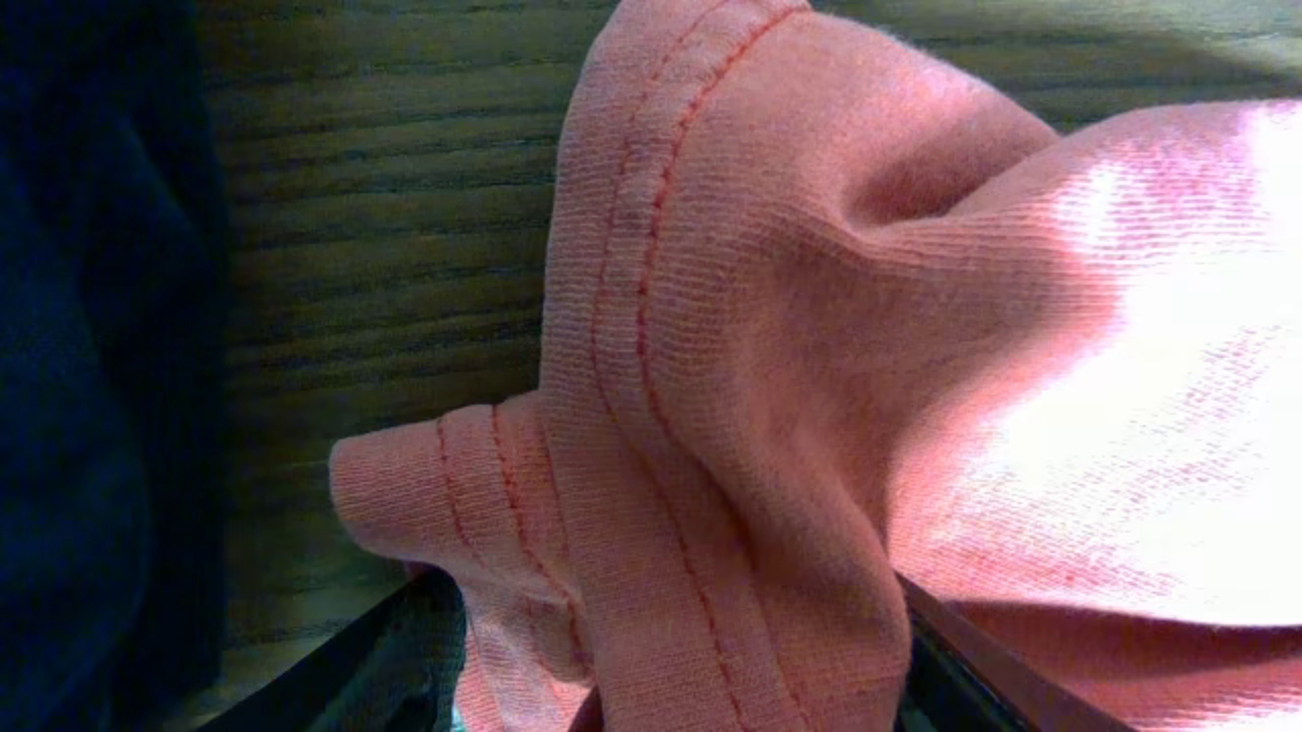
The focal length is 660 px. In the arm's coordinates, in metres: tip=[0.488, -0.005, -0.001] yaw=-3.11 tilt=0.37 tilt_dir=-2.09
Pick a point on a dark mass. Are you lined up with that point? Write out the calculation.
Dark mass: pixel (82, 367)
Spot straight below the gripper: (649, 600)
Offset right in the picture ≈ -0.055 m
Offset up in the picture ≈ 0.038 m
Picture right, in the arm's axes = (cos(yaw), sin(yaw)) = (cos(-3.11), sin(-3.11)) = (-1.000, -0.032)
Picture up, in the arm's axes = (-sin(yaw), cos(yaw)) = (0.032, -1.000)
Move = offset right · picture right + offset up · picture up = -0.055 · (-1.000, -0.032) + 0.038 · (0.032, -1.000) = (0.056, -0.036) m
New position = tip + move = (0.488, -0.005) + (0.056, -0.036) = (0.544, -0.041) m
Distance to move = √(0.056² + (-0.036)²) = 0.067 m
Lined up (within 0.02 m)? 0.067 ≥ 0.02, so no
